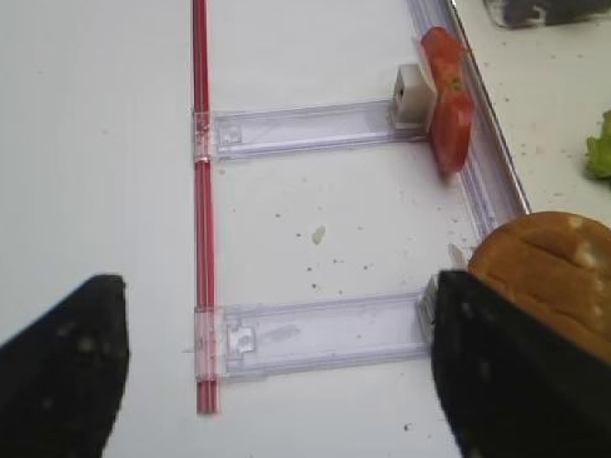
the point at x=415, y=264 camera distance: 35.9 cm
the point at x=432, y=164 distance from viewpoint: 39.2 cm
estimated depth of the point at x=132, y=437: 31.5 cm
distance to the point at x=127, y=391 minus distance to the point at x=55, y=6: -35.8 cm
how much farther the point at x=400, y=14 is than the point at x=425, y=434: 13.9 cm
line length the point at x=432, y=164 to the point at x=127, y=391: 31.4 cm
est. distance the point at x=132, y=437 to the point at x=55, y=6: 33.4 cm
